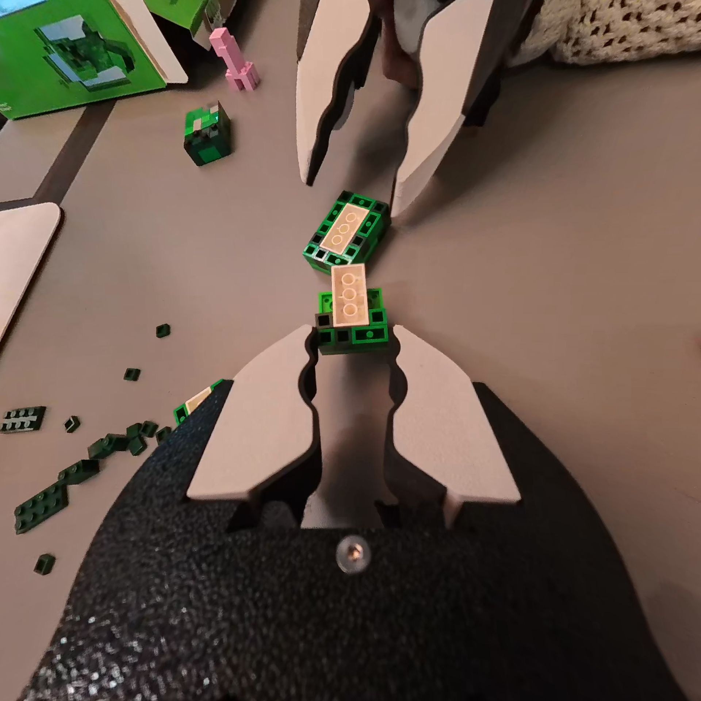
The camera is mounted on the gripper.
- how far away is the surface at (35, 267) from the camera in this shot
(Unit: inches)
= 10.0
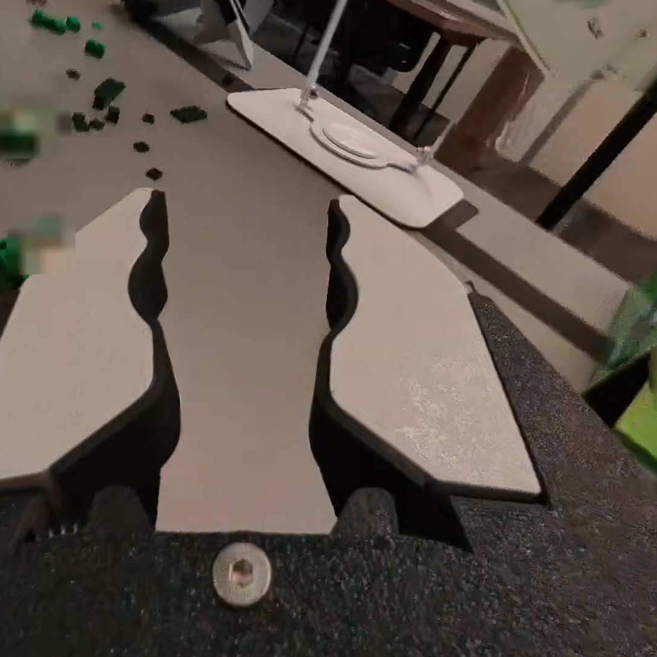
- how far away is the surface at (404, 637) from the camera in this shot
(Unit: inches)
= 2.1
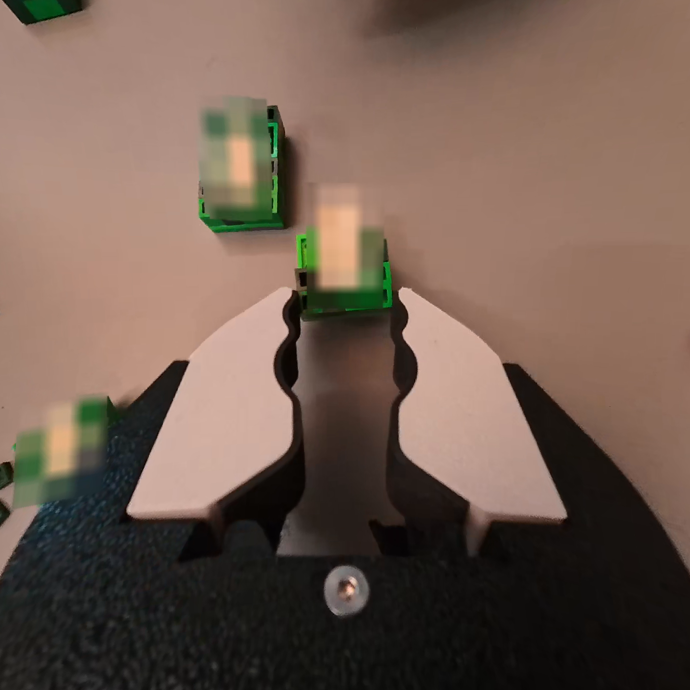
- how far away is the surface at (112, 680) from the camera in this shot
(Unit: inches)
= 1.7
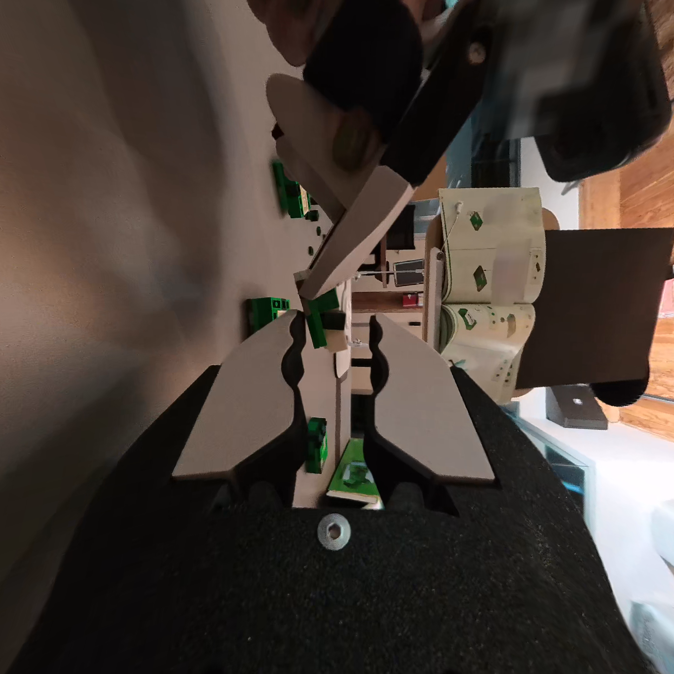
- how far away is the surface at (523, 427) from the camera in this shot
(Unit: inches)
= 137.1
